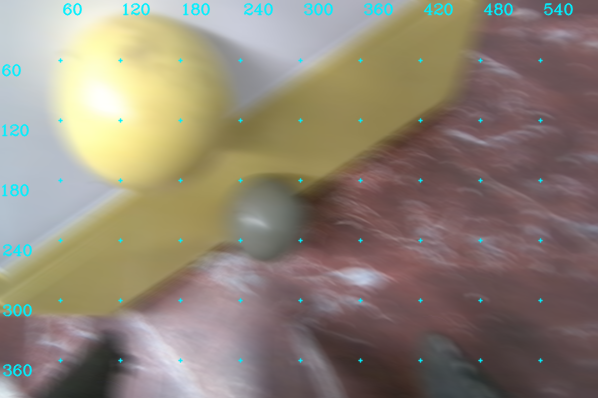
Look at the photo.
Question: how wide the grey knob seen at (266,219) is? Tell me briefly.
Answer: Close to 2.8 cm.

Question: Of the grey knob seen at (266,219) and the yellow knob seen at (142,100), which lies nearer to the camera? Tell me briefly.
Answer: That's the yellow knob.

